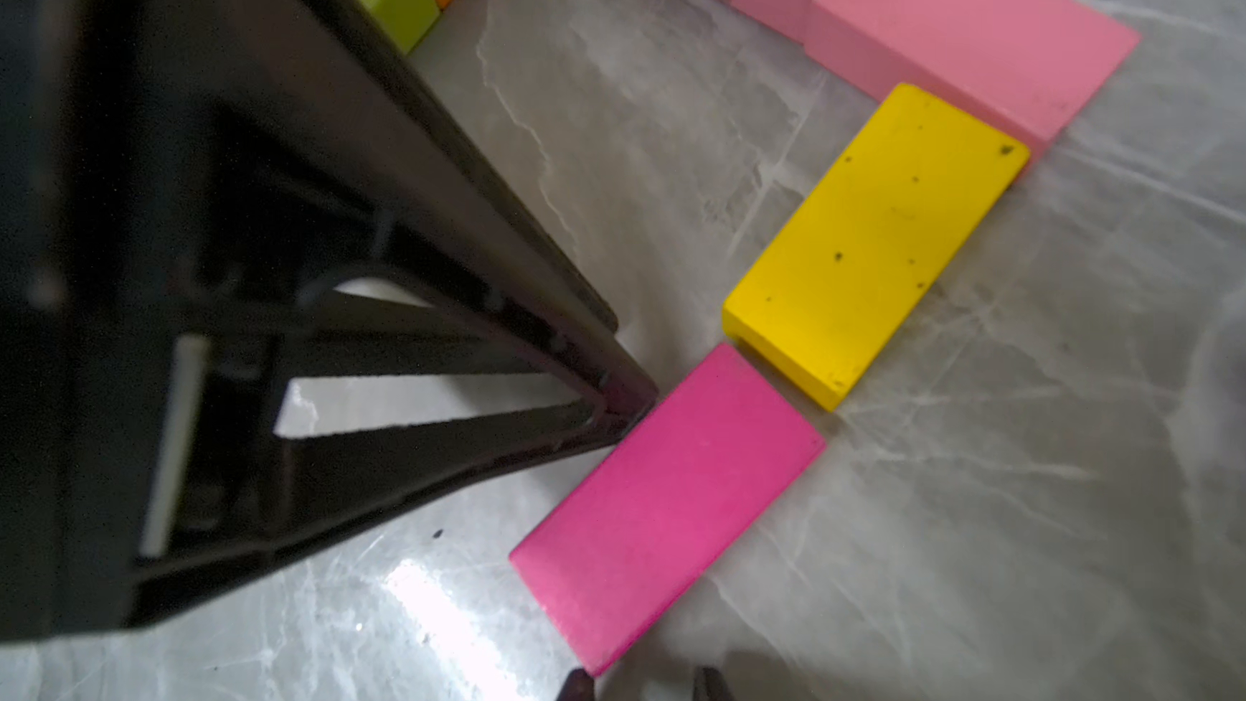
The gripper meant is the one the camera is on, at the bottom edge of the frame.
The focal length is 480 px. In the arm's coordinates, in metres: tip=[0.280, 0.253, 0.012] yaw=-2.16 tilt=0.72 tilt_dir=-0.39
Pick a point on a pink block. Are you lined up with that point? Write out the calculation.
Pink block: at (636, 534)
Where the gripper would land if lowered straight down: (651, 689)
Offset right in the picture ≈ -0.001 m
Offset up in the picture ≈ 0.030 m
Picture right, in the arm's axes = (cos(yaw), sin(yaw)) = (cos(-2.16), sin(-2.16)) = (-0.556, -0.831)
Picture up, in the arm's axes = (-sin(yaw), cos(yaw)) = (0.831, -0.556)
Move = offset right × picture right + offset up × picture up = -0.001 × (-0.556, -0.831) + 0.030 × (0.831, -0.556) = (0.025, -0.016) m
New position = tip + move = (0.280, 0.253) + (0.025, -0.016) = (0.305, 0.237) m
Length of the move = √(0.025² + (-0.016)²) = 0.030 m
Lined up (within 0.02 m)? 0.030 ≥ 0.02, so no
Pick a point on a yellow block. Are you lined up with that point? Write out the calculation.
Yellow block: at (904, 196)
Where the gripper would land if lowered straight down: (651, 689)
Offset right in the picture ≈ 0.054 m
Offset up in the picture ≈ 0.092 m
Picture right, in the arm's axes = (cos(yaw), sin(yaw)) = (cos(-2.16), sin(-2.16)) = (-0.556, -0.831)
Picture up, in the arm's axes = (-sin(yaw), cos(yaw)) = (0.831, -0.556)
Move = offset right × picture right + offset up × picture up = 0.054 × (-0.556, -0.831) + 0.092 × (0.831, -0.556) = (0.046, -0.096) m
New position = tip + move = (0.280, 0.253) + (0.046, -0.096) = (0.326, 0.157) m
Length of the move = √(0.046² + (-0.096)²) = 0.106 m
Lined up (within 0.02 m)? 0.106 ≥ 0.02, so no
